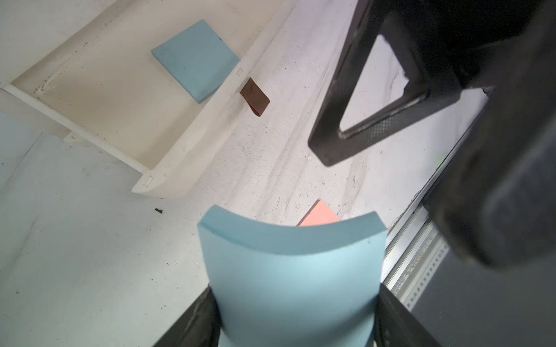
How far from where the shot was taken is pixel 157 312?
0.273 metres

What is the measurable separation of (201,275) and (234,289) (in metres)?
0.257

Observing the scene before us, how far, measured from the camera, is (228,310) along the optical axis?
76 mm

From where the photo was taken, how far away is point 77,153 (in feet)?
0.955

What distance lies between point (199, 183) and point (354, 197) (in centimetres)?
25.5

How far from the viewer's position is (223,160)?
325mm

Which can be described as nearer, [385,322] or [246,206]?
[385,322]

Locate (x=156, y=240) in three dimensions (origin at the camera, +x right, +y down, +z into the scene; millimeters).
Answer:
(-163, 85, 288)

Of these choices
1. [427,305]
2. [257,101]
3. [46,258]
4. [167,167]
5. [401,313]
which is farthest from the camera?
[427,305]

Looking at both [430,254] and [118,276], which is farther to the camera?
[430,254]

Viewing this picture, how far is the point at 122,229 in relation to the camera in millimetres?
283

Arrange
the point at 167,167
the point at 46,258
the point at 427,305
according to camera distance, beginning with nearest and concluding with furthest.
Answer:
the point at 167,167
the point at 46,258
the point at 427,305

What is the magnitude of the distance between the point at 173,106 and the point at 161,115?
0.053 feet

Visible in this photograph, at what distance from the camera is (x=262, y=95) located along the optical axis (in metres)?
0.209

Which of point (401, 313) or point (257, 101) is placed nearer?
point (401, 313)

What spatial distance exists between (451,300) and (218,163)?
465mm

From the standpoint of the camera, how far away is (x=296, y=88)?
37.2 cm

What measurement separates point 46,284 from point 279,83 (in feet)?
1.333

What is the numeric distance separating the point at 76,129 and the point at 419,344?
0.220 meters

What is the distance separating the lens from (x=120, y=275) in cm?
27.4

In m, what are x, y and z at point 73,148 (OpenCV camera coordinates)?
(-0.273, -0.032, 0.292)

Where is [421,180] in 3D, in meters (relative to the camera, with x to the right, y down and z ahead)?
(0.281, 0.012, 0.387)

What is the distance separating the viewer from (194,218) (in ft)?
0.988
